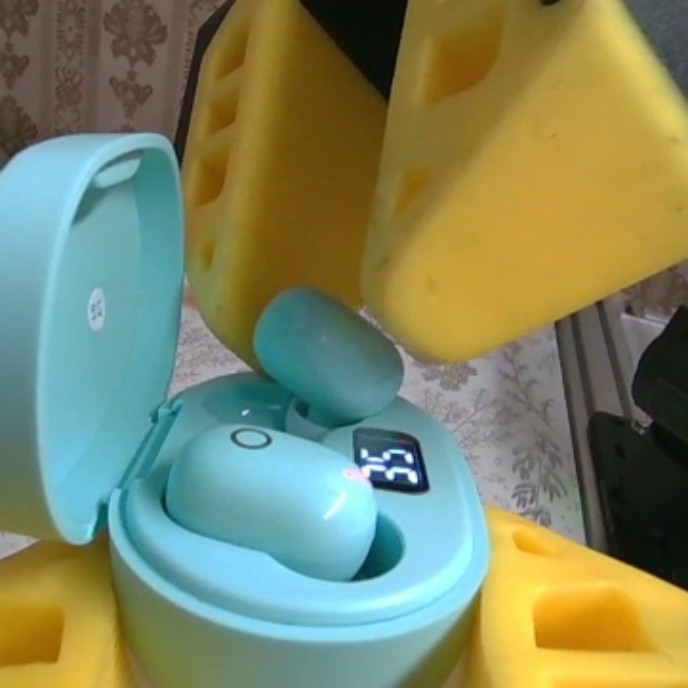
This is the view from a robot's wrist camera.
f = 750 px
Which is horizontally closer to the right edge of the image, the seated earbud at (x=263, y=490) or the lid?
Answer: the seated earbud
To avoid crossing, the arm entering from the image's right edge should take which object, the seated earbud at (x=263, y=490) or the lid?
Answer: the seated earbud
